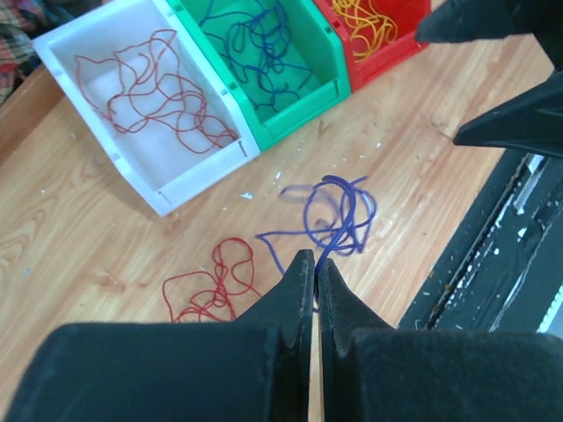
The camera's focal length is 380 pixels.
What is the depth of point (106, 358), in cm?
3.3
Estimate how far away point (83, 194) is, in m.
0.39
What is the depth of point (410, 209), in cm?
45.5
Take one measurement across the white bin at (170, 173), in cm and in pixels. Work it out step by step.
Physical size ≈ 11.9 cm
Opposite edges: (94, 133), (204, 57)
Apparent size = √((204 − 94)² + (133 − 57)²) = 134 px
